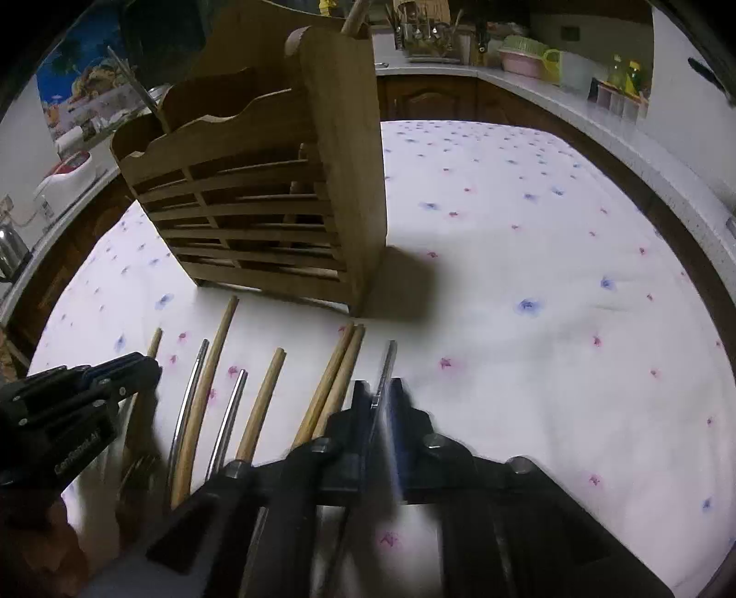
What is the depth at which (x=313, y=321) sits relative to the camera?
0.504ft

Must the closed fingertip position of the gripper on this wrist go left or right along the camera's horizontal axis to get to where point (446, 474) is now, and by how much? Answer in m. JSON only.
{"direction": "right", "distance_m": 0.018}

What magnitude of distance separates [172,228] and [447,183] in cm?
22.1

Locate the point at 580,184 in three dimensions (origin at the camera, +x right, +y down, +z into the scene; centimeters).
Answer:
(22.3, -14.2, 22.1)

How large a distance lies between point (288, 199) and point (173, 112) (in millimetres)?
71

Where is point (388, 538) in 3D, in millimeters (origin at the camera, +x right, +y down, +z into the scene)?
(6, 88, 87)

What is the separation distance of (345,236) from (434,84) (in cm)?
109.8

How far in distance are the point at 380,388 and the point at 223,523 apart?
91mm

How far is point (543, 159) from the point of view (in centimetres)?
25.9

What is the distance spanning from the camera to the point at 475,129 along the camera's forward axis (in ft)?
1.082

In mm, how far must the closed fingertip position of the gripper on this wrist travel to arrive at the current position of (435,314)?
52

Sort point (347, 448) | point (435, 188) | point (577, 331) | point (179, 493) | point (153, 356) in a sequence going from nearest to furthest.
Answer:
point (347, 448)
point (179, 493)
point (577, 331)
point (153, 356)
point (435, 188)

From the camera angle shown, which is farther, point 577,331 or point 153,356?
point 153,356

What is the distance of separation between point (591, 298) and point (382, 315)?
0.132 meters

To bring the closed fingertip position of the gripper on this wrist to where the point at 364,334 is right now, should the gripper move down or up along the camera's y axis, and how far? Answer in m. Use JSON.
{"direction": "up", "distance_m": 0.027}

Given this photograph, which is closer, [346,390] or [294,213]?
[294,213]

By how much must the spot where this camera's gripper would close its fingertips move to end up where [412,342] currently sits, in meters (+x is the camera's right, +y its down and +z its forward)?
(0.018, -0.023, 0.010)

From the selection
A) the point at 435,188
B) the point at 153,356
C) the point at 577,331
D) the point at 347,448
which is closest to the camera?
the point at 347,448

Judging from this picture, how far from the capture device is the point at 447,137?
309 mm

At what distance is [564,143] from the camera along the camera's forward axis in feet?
0.975

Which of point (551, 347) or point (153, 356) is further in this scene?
point (153, 356)

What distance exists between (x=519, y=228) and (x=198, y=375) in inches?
9.26

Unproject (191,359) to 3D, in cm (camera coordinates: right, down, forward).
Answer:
(-11.2, 2.7, 14.6)

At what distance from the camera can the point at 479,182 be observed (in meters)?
0.227

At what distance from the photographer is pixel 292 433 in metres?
0.117

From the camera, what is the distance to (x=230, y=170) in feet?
0.310

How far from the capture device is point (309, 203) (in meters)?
0.100
